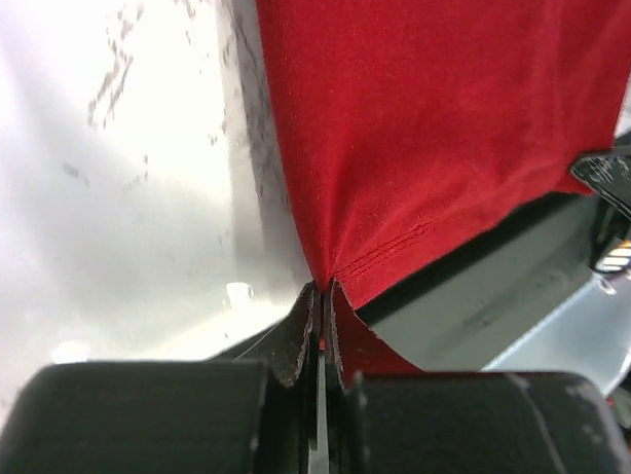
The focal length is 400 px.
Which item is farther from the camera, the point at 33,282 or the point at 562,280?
the point at 562,280

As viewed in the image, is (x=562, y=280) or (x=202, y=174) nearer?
(x=202, y=174)

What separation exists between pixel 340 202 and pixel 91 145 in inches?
3.01

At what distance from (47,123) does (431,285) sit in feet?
0.60

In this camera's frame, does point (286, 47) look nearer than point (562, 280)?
Yes

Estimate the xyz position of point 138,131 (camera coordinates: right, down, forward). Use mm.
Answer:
(-45, -27, 104)

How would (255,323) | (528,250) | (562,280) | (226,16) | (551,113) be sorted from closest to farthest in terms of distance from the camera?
(226,16)
(255,323)
(551,113)
(528,250)
(562,280)

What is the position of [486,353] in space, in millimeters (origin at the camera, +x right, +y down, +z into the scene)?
(128, 87, 296)

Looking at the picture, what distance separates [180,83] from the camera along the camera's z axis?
0.345 ft

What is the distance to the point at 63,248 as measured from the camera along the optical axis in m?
0.11

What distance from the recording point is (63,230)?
0.342 feet

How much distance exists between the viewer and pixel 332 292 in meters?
0.13

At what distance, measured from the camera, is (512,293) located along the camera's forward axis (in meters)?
0.28

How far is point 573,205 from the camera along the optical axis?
10.84 inches

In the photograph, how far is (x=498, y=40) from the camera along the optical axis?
16.0cm

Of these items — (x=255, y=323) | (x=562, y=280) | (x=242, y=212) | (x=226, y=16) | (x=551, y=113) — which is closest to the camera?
(x=226, y=16)

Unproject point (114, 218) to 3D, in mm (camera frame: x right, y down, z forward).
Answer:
(-54, -5, 110)

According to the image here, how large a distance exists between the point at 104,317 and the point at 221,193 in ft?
0.17

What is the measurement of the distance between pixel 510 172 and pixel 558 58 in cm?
5.9

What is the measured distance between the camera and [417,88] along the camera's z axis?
0.483 ft

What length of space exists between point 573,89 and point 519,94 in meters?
0.05

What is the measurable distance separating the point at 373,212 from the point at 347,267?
23mm

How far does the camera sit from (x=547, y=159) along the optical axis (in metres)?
0.21
